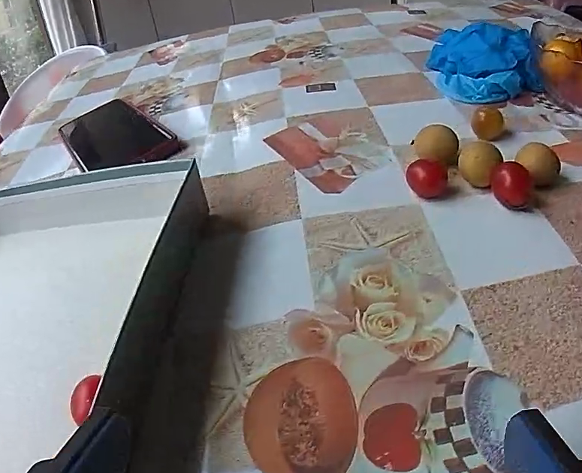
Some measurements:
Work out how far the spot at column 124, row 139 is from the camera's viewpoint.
approximately 35.7 cm

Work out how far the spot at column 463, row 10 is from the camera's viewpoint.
approximately 58.6 cm

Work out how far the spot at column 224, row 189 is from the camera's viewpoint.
approximately 28.6 cm

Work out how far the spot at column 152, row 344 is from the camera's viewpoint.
approximately 18.5 cm

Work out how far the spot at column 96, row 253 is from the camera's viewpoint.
approximately 25.1 cm

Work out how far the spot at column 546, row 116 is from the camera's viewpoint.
approximately 31.0 cm

